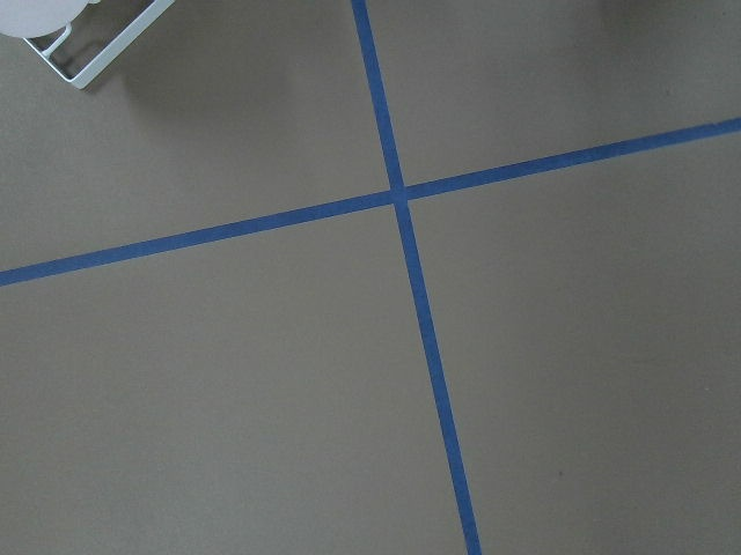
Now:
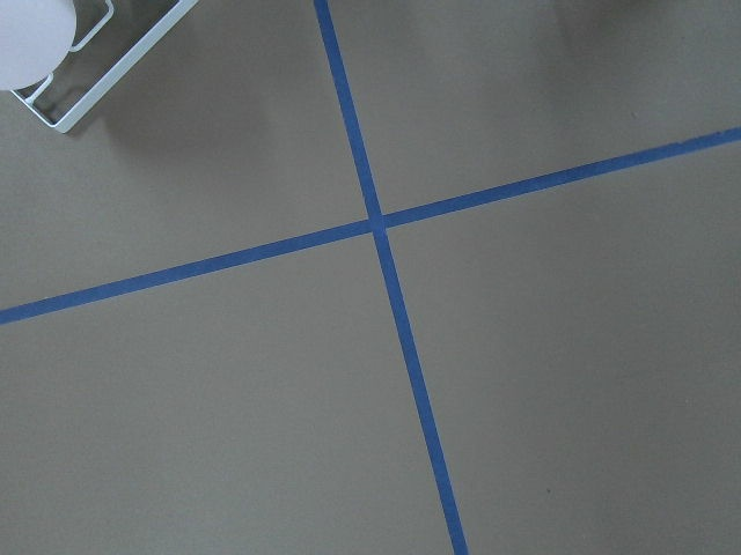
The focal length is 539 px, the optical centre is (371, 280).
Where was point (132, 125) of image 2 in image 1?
[151, 83]
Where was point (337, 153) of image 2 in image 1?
[361, 120]
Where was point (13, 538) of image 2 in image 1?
[19, 499]
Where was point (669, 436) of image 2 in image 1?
[688, 424]
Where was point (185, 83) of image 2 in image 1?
[207, 42]
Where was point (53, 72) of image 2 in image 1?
[71, 23]
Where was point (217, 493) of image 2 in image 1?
[226, 462]
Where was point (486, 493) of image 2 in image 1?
[499, 473]
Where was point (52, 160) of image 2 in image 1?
[68, 116]
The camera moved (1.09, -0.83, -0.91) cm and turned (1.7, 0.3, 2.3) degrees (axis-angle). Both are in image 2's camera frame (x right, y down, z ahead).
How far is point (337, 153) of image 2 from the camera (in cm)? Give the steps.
In image 1: (361, 120)
Lens distortion: small
Without the rotation = (361, 120) rotated by (-1.7, -0.3, -2.3) degrees = (352, 138)
Shift in x = 352 - 337 = 15 px
Pixels from centre = 352 - 371 = -19 px
Depth = (focal length * move right - pixels from centre * move ahead) / shift = (539 * 1.09 - (-19) * (-0.91)) / 15 = (587.51 - 17.29) / 15 = 570.22 / 15 = 38.0 cm
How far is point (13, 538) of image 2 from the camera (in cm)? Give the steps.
In image 1: (19, 499)
Lens distortion: small
Without the rotation = (19, 499) rotated by (-1.7, -0.3, -2.3) degrees = (20, 533)
Shift in x = 20 - 13 = 7 px, too small to triangulate
Estimated depth: about 37.8 cm
